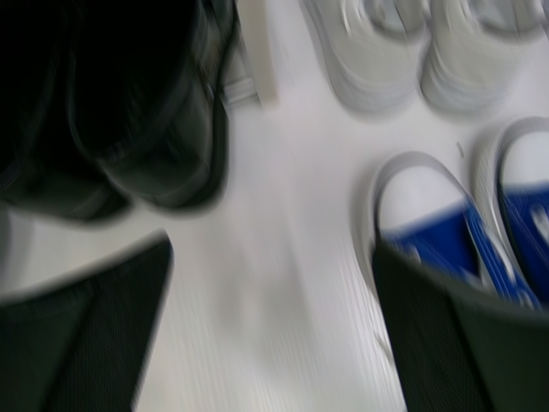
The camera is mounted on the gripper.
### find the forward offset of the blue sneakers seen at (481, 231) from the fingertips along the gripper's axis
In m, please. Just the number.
0.049

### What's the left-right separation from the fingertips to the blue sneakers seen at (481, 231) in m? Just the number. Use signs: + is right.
0.140

